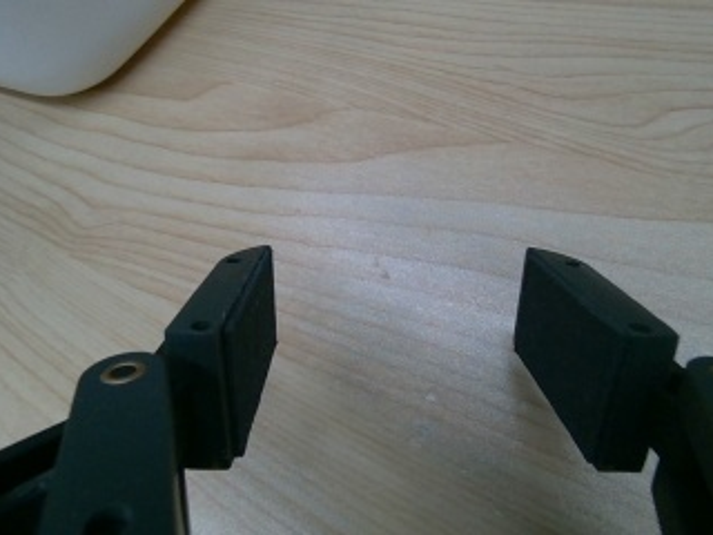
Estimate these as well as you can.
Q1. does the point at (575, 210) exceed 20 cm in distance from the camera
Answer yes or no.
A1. No

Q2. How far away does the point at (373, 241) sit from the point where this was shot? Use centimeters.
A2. 13.7

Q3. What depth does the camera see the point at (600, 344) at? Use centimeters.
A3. 7.2

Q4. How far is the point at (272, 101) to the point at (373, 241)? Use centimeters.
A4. 7.4

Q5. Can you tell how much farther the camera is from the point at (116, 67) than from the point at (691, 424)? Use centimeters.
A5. 13.5

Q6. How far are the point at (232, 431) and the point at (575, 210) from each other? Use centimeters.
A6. 10.3

